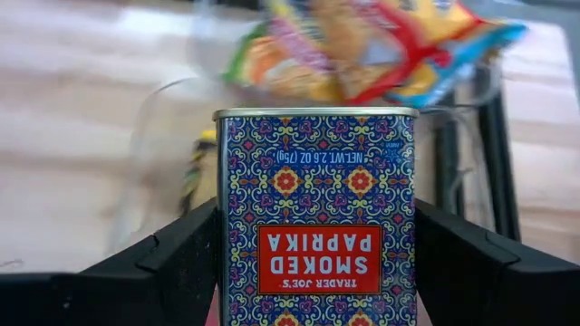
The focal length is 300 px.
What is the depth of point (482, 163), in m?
0.323
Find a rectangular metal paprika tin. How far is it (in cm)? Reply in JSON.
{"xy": [315, 213], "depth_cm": 8.9}
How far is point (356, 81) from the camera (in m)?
0.252
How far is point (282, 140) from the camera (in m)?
0.090
